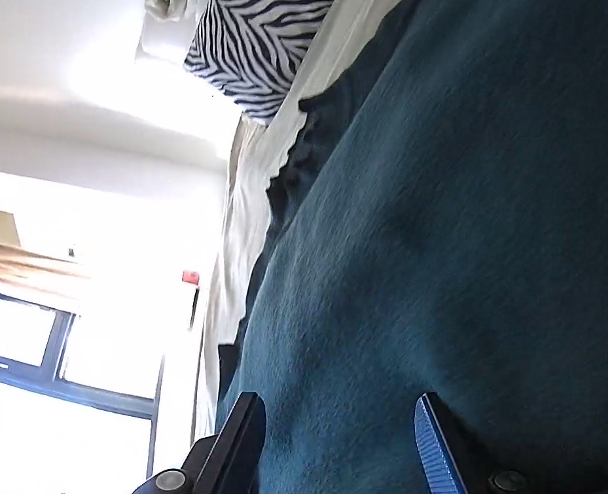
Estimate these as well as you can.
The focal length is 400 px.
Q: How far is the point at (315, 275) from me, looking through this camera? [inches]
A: about 8.5 in
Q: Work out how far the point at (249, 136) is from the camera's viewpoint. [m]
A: about 1.087 m
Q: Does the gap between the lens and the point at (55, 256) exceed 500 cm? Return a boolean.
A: false
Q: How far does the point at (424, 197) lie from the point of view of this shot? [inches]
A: about 5.4 in
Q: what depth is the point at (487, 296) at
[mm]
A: about 100 mm
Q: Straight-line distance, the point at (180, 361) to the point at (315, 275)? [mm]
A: about 2418 mm
